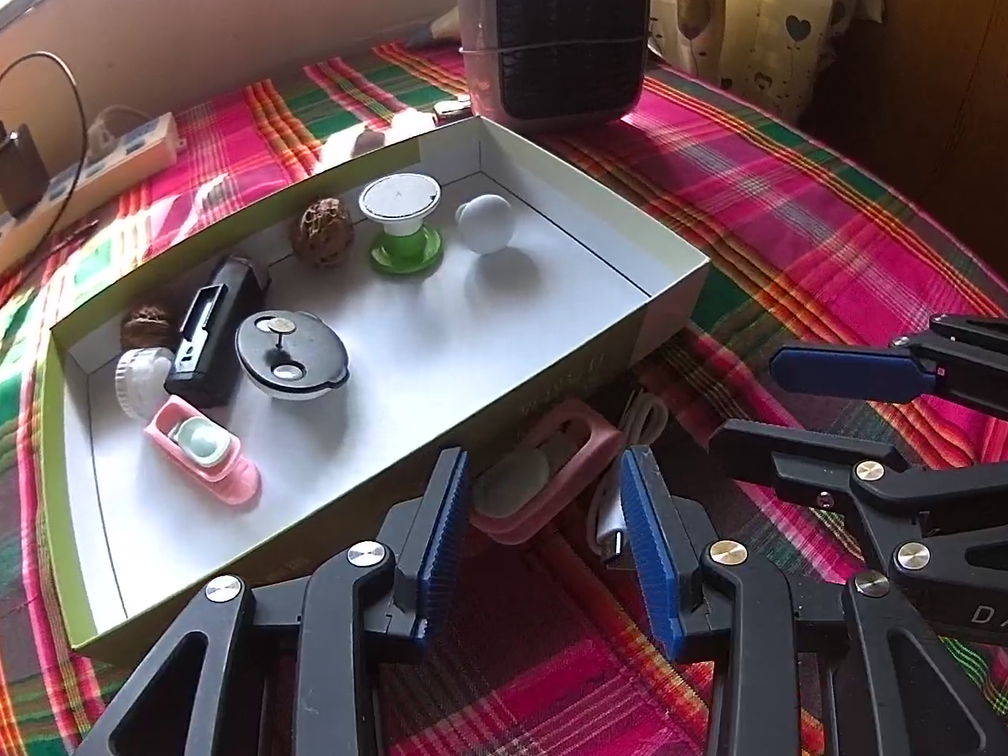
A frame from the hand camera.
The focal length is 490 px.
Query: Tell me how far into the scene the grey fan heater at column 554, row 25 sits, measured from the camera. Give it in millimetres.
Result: 235 mm
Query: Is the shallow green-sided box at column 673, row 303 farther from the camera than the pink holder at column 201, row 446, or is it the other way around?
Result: the shallow green-sided box
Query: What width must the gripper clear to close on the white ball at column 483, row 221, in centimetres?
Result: 2.5 cm
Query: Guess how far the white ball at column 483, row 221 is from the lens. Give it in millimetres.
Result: 198 mm
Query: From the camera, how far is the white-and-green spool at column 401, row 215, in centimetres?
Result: 18.1 cm
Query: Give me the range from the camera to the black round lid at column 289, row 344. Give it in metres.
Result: 0.154 m
